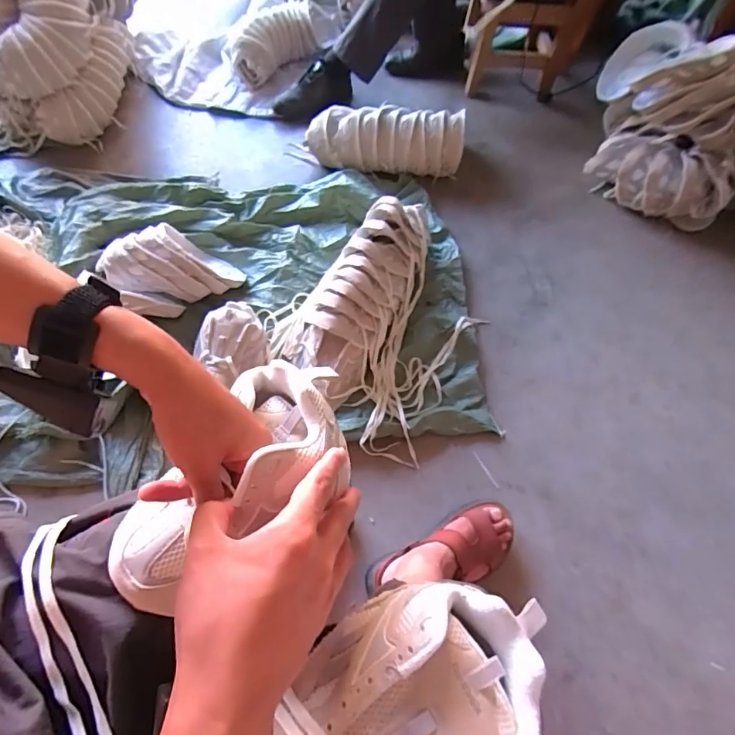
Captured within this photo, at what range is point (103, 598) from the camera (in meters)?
0.342

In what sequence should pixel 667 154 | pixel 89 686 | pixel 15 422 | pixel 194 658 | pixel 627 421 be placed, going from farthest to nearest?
pixel 667 154 > pixel 627 421 > pixel 15 422 > pixel 89 686 > pixel 194 658

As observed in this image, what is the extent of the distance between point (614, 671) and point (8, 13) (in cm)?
177.0

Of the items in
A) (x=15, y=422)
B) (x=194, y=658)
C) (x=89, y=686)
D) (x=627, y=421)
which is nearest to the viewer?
(x=194, y=658)

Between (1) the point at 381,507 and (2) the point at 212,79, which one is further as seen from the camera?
(2) the point at 212,79

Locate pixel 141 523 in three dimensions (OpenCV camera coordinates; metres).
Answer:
(-0.187, 0.128, 0.361)

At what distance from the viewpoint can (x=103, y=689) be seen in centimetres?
32.3

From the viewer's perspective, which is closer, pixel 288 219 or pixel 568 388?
pixel 568 388

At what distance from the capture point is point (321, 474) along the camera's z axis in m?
0.311

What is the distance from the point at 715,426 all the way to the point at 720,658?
16.90 inches

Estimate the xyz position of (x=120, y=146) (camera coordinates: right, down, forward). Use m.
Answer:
(-0.697, -0.621, 1.208)

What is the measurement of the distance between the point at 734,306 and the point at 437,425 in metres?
0.791

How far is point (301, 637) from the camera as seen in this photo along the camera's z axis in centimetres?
25.9

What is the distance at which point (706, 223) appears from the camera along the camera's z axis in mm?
1195

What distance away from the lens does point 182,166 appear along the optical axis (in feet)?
4.019

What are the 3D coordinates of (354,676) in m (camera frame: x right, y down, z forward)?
(-0.011, 0.211, 0.318)

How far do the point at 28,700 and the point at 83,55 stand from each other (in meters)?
1.343

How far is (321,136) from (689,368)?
3.406ft

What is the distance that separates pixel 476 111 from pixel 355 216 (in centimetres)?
57.3

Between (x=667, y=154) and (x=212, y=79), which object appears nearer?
(x=667, y=154)

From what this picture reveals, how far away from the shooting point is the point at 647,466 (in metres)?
0.957

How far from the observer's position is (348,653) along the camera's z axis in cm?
33.9

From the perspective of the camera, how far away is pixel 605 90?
121.1 cm
